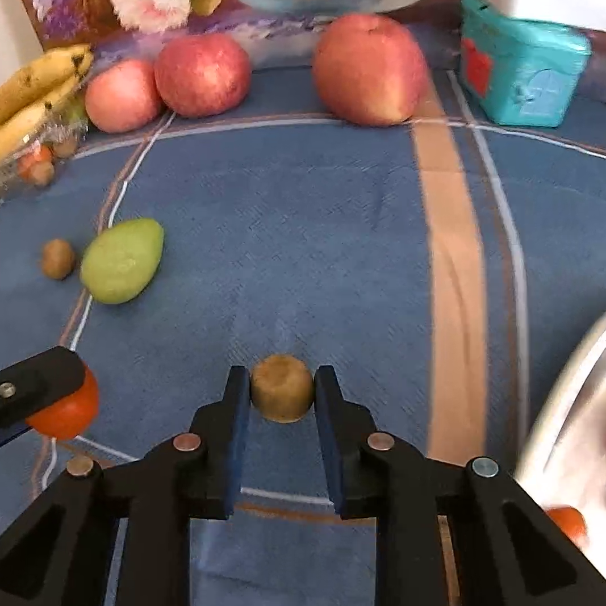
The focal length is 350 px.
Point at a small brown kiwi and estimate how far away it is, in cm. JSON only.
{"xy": [282, 398], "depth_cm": 11.2}
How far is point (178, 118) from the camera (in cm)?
25.7
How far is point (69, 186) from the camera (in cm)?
25.1
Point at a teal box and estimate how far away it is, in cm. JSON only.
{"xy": [518, 67], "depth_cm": 14.6}
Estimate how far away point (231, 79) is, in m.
0.220
